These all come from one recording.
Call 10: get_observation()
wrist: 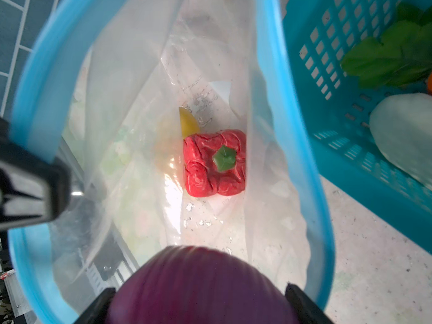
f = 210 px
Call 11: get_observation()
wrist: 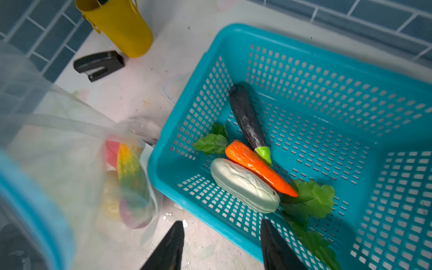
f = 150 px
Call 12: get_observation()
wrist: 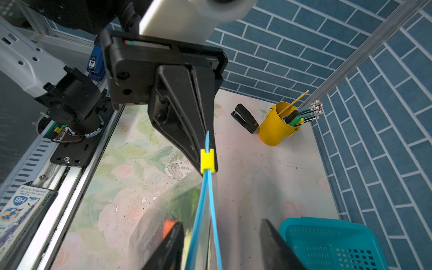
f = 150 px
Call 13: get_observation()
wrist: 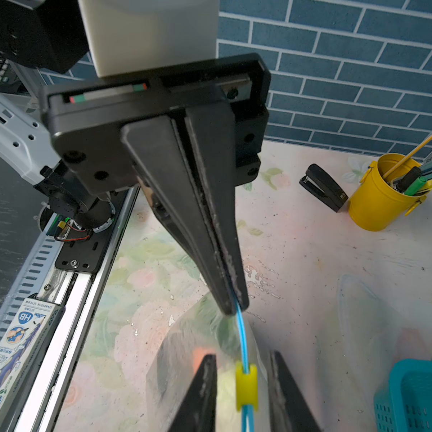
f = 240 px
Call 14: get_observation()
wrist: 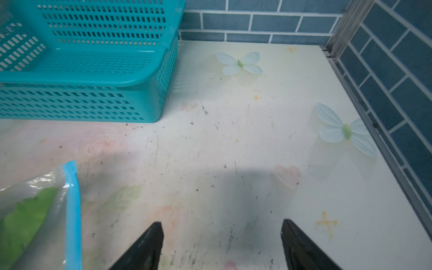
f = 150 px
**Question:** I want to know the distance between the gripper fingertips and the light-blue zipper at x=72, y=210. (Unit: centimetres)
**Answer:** approximately 19.2 cm

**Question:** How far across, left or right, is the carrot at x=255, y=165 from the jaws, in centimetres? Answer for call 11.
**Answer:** right by 6.4 cm

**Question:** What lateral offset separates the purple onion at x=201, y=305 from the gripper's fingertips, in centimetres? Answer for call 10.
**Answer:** right by 0.2 cm

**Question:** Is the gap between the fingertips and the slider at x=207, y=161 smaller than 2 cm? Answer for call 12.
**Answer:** no

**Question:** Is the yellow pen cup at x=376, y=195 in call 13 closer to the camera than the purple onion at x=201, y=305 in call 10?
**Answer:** no

